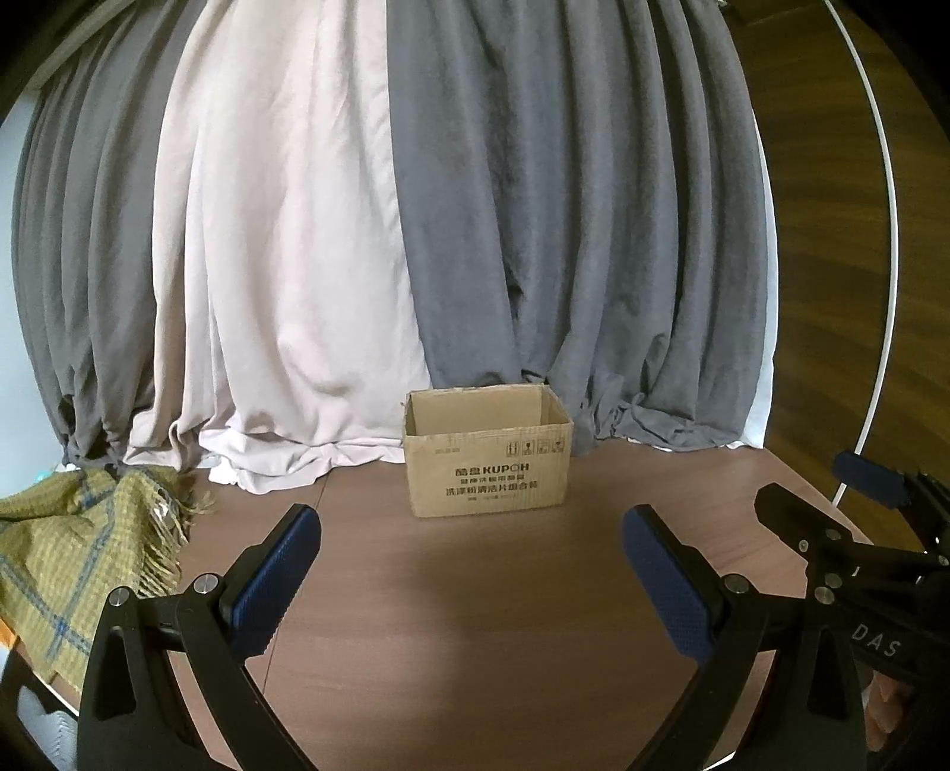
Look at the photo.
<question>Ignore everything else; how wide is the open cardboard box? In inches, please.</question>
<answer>9.0</answer>
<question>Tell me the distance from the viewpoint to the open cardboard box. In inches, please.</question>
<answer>19.3</answer>
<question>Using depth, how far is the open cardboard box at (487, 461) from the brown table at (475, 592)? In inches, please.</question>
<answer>6.9</answer>
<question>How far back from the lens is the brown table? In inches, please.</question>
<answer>15.9</answer>
